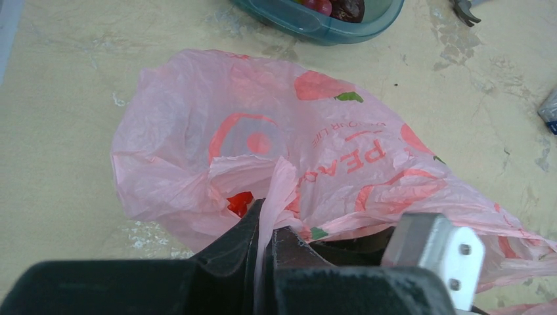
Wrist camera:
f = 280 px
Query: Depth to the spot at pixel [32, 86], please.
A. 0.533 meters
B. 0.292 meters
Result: B. 0.292 meters
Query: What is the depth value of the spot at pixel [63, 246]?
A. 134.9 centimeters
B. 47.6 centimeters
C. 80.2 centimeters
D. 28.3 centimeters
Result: D. 28.3 centimeters
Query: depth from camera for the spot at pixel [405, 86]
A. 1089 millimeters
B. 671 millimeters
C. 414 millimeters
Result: C. 414 millimeters
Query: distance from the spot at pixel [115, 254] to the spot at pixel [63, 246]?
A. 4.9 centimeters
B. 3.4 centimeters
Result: A. 4.9 centimeters
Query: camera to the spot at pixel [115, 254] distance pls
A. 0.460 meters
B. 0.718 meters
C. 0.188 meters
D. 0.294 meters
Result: D. 0.294 meters
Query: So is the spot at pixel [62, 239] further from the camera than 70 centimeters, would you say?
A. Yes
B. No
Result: B. No
